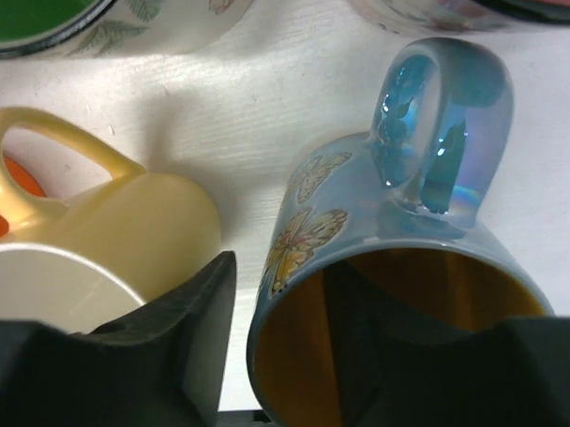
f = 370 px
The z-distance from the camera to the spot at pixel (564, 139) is 7.0 in.
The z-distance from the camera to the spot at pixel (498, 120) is 3.5 in.
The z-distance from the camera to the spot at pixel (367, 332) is 2.9 in.
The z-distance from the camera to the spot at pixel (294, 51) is 6.9 in.
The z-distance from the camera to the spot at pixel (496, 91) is 3.5 in.
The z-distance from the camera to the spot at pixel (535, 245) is 8.0 in.
